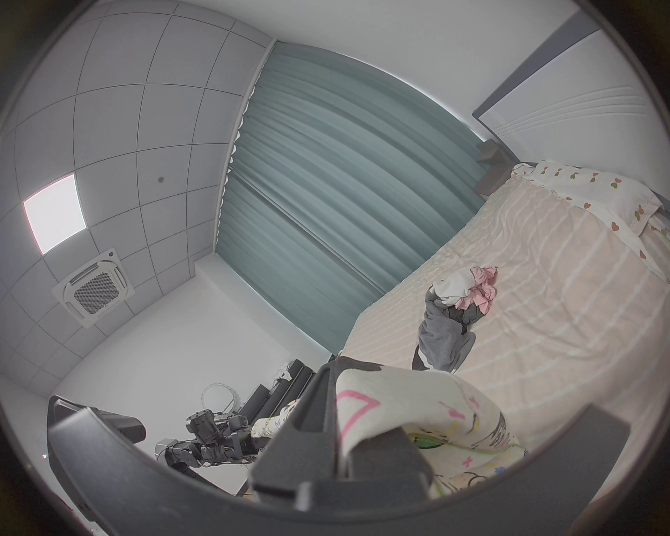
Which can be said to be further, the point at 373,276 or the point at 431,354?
the point at 373,276

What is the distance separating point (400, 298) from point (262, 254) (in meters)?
2.01

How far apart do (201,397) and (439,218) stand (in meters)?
3.61

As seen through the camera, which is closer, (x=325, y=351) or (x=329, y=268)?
(x=329, y=268)

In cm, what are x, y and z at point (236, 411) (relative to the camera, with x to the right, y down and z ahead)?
(-139.3, 203.0, 194.3)

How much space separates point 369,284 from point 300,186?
130.3 cm

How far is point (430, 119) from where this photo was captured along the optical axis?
1081 millimetres

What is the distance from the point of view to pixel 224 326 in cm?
263.6

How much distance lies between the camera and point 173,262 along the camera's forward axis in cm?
223.2

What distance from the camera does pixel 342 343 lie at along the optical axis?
107.97 inches

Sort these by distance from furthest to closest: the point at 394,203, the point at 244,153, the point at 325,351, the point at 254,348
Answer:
the point at 325,351, the point at 254,348, the point at 244,153, the point at 394,203

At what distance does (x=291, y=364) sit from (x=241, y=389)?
86.2cm

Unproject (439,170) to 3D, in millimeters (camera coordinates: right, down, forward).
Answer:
(869, -810, 1251)

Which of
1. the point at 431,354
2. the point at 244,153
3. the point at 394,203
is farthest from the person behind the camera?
the point at 244,153

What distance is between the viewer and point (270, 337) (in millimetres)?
2680

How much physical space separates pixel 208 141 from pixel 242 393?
3354 millimetres

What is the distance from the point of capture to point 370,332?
4.531 ft

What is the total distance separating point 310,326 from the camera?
283.4 centimetres

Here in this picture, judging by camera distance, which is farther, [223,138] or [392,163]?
[223,138]

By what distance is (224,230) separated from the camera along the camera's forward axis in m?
2.67

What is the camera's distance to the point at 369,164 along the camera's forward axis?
1.43 meters

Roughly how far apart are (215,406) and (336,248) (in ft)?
9.03

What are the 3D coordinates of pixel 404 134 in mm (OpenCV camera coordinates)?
(572, -1099, 1221)
